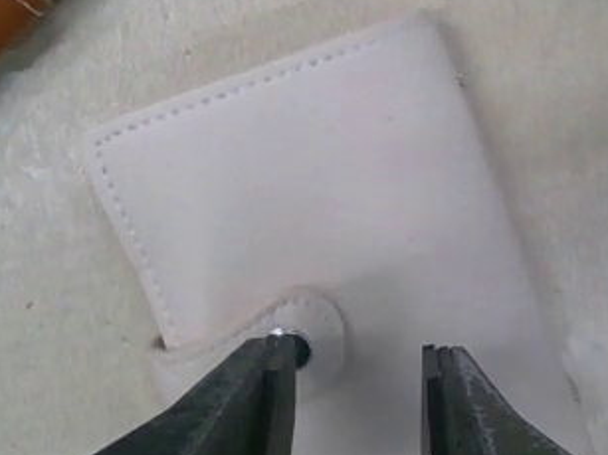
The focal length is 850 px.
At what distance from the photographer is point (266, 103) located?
7.25 inches

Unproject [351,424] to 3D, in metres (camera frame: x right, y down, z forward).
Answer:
(0.011, 0.045, 0.195)

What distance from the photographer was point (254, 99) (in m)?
0.184

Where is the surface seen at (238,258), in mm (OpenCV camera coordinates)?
(-14, 7, 190)

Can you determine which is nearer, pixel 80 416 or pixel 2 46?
pixel 2 46

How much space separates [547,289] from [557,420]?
0.102ft

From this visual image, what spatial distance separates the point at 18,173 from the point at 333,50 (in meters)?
0.073

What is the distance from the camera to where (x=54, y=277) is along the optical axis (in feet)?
0.643

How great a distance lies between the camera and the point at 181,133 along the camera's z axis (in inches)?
7.36

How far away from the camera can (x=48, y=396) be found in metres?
0.201

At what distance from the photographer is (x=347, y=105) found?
0.599 feet

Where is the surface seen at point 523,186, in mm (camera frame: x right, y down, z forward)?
(49, -9, 185)

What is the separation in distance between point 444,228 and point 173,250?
6.0 centimetres

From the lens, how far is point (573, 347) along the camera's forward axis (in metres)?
0.191

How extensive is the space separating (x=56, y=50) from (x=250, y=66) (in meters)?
0.041

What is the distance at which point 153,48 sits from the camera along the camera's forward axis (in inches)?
7.31

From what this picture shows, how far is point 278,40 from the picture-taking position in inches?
7.23

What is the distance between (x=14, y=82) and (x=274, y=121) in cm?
5.6

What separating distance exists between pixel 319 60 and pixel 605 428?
107mm

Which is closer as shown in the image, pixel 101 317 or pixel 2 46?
pixel 2 46
